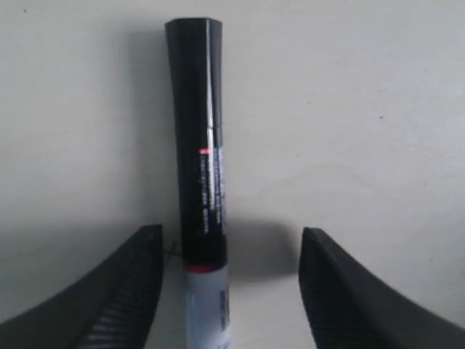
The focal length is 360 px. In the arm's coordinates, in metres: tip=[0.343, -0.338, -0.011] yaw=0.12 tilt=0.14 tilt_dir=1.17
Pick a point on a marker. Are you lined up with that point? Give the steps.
Marker: pixel (192, 38)
Going straight down, the gripper lands at: (235, 247)
Gap right in the image ≈ -0.013 m
Gap up in the image ≈ 0.068 m
Image right, in the arm's axes = (cos(yaw), sin(yaw)) = (cos(0.12), sin(0.12)) = (0.993, 0.120)
Image up, in the arm's axes = (-sin(yaw), cos(yaw)) = (-0.120, 0.993)
Move = gap right · image right + gap up · image up = -0.013 · (0.993, 0.120) + 0.068 · (-0.120, 0.993) = (-0.021, 0.066) m
Goal = tip + move = (0.343, -0.338) + (-0.021, 0.066) = (0.322, -0.272) m
Length of the move = √((-0.021)² + 0.066²) = 0.069 m
Lined up (within 0.02 m)? 0.069 ≥ 0.02, so no
